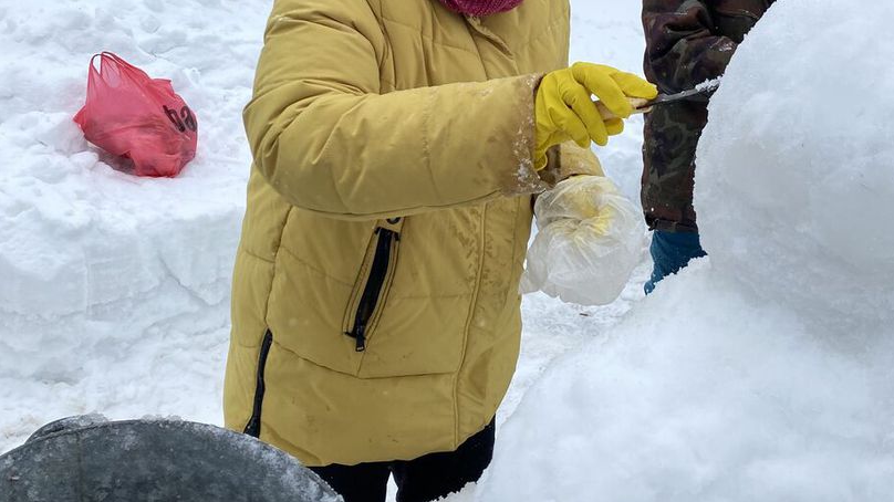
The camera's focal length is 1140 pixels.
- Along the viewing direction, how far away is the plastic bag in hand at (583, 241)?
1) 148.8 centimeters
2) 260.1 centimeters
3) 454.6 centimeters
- 1)
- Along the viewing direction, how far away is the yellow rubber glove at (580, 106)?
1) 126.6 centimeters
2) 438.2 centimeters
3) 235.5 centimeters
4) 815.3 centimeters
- 1)
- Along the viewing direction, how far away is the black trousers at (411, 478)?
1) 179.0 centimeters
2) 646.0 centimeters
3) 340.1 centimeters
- 1)
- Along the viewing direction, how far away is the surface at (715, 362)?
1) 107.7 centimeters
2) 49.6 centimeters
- 1)
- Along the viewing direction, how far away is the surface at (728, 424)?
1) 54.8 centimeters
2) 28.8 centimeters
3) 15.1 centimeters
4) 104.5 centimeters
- 4)
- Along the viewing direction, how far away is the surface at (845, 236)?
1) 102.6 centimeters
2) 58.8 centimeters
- 1)
